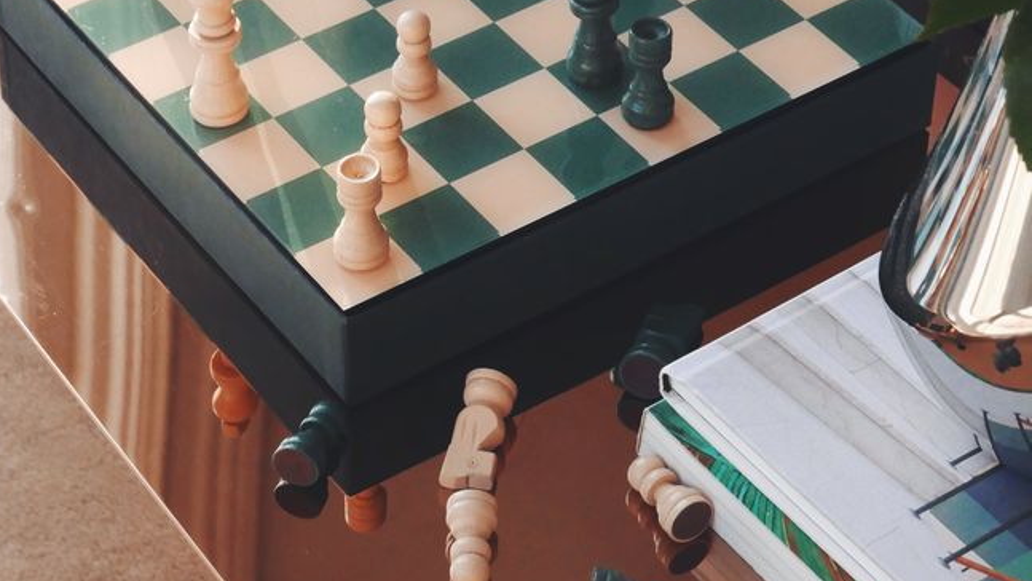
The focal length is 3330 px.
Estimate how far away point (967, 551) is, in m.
0.974
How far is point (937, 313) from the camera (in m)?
0.984
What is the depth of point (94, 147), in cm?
114.7
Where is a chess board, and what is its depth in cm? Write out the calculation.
Location: (498, 63)
Edges: (0, 24), (925, 75)
Size in the image = sqrt((925 - 0)**2 + (75 - 24)**2) = 926 px
True size ~ 31.1 cm
Distance from the camera = focal length * true size / size in the image = 3330 * 31.1 / 926 = 111.8 cm
